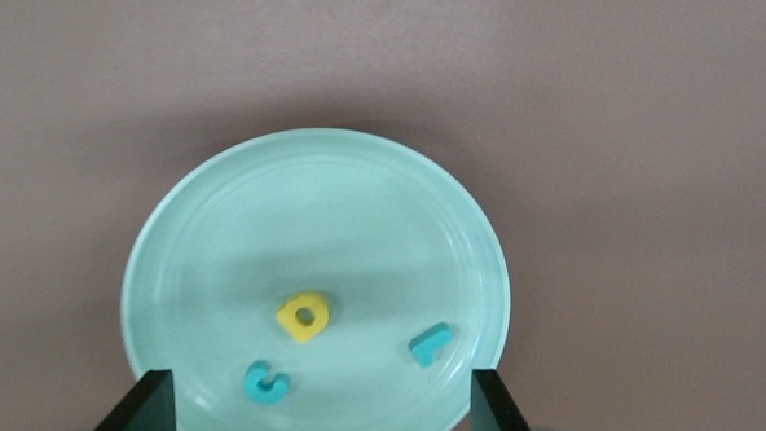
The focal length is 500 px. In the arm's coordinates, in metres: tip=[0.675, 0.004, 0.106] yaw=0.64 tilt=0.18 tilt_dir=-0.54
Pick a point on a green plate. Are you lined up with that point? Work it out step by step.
Green plate: pixel (347, 216)
Spot straight below the gripper: (322, 254)
Gap right in the image ~ 0.014 m
Gap up in the image ~ 0.021 m
Image right, in the arm's axes = (cos(yaw), sin(yaw)) = (cos(0.64), sin(0.64)) = (0.802, 0.597)
Image up, in the arm's axes = (-sin(yaw), cos(yaw)) = (-0.597, 0.802)
Move = gap right * image right + gap up * image up = 0.014 * (0.802, 0.597) + 0.021 * (-0.597, 0.802) = (-0.001, 0.025) m
New position = tip + move = (0.675, 0.004) + (-0.001, 0.025) = (0.674, 0.029) m
Distance to move = sqrt((-0.001)**2 + 0.025**2) = 0.025 m
Lined up (within 0.02 m)? 0.025 >= 0.02, so no
